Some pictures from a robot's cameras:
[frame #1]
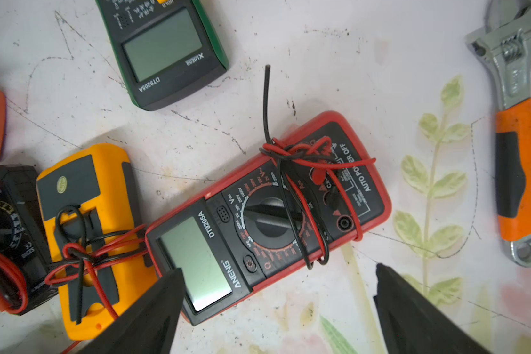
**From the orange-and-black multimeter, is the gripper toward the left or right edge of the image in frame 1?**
right

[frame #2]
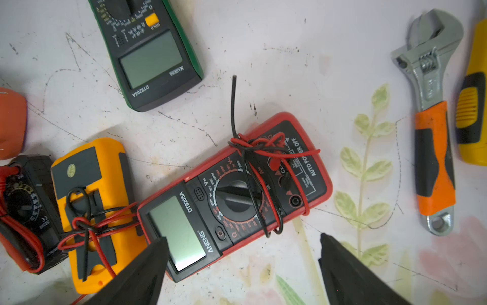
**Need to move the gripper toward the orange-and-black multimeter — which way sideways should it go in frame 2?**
left

